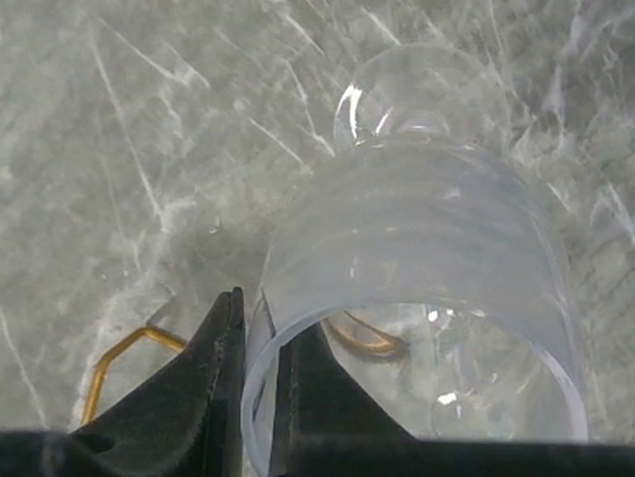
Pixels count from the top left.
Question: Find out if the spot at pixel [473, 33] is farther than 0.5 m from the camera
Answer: No.

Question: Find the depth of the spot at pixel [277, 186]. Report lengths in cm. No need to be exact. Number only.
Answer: 35

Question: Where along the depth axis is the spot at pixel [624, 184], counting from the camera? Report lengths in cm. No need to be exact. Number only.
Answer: 32

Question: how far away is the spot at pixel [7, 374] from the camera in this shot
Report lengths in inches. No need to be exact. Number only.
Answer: 16

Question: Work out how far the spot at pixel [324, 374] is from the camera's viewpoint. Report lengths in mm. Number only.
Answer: 99

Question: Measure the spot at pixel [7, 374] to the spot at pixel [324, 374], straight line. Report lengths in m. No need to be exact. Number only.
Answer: 0.37

